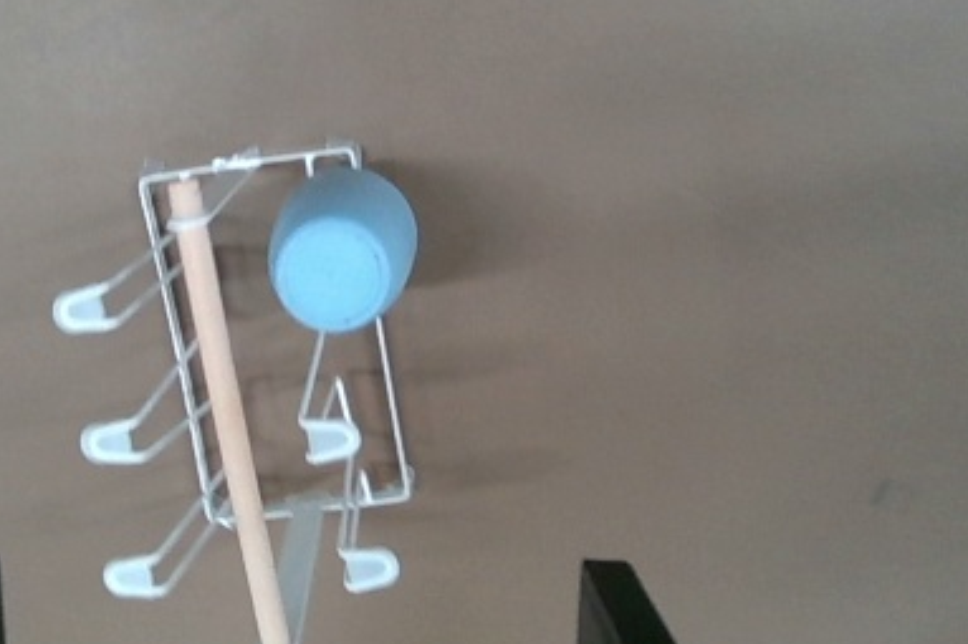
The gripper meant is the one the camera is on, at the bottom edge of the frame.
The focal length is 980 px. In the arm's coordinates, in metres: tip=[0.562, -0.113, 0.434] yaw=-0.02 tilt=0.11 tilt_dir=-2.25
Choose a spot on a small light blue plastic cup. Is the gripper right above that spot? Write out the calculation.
Small light blue plastic cup: pixel (347, 226)
Going straight down, the gripper lands at: (373, 276)
Gap right in the picture ≈ -0.010 m
Gap up in the picture ≈ 0.023 m
Picture right, in the arm's axes = (cos(yaw), sin(yaw)) = (cos(-0.02), sin(-0.02)) = (1.000, -0.020)
Picture up, in the arm's axes = (-sin(yaw), cos(yaw)) = (0.020, 1.000)
Move = gap right × picture right + gap up × picture up = -0.010 × (1.000, -0.020) + 0.023 × (0.020, 1.000) = (-0.010, 0.023) m
New position = tip + move = (0.562, -0.113) + (-0.010, 0.023) = (0.552, -0.090) m
Length of the move = √((-0.010)² + 0.023²) = 0.025 m
Lined up (within 0.02 m)? 0.025 ≥ 0.02, so no
